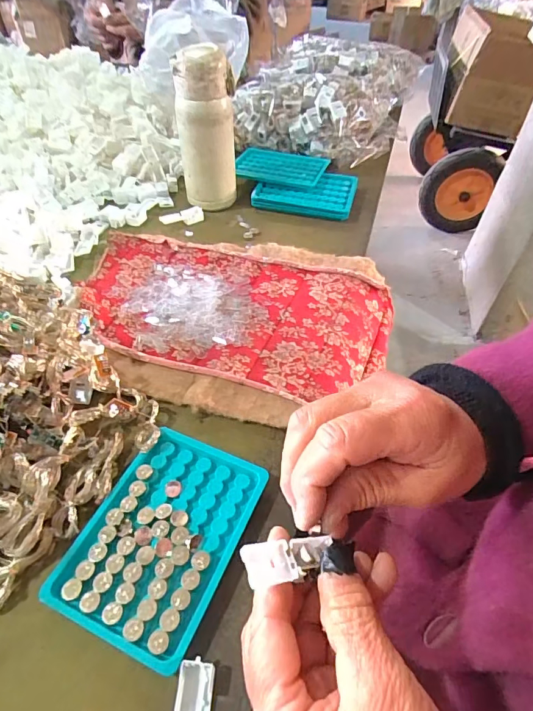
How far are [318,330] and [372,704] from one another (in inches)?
11.63

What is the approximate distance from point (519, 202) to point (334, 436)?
4.359ft

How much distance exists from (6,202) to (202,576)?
1.605 feet

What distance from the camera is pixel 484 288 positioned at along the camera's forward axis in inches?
55.62

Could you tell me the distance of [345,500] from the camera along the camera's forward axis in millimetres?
212

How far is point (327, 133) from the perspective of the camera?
61.0cm

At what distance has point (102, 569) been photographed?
25.9cm

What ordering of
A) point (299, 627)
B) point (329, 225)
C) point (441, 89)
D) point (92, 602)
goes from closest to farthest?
point (299, 627)
point (92, 602)
point (329, 225)
point (441, 89)

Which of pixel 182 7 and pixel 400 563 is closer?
pixel 400 563

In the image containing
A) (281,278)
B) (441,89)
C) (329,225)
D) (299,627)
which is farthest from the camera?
(441,89)

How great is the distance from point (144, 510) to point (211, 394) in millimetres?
105

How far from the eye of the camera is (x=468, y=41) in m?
1.433

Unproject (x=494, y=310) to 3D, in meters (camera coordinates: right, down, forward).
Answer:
(0.685, -0.135, 1.267)

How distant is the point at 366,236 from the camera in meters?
0.533

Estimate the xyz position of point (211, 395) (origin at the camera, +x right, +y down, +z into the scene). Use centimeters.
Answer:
(-4.5, 3.3, 35.0)

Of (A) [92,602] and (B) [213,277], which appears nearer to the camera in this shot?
(A) [92,602]

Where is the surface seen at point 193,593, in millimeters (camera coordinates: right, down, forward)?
(-44, 142, 251)

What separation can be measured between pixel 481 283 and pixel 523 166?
37.9 centimetres

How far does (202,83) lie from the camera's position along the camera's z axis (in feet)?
1.516

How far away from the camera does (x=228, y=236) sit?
0.533 metres

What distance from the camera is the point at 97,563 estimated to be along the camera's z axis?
0.261 m

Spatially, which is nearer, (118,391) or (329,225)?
(118,391)

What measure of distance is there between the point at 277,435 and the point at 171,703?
6.97 inches
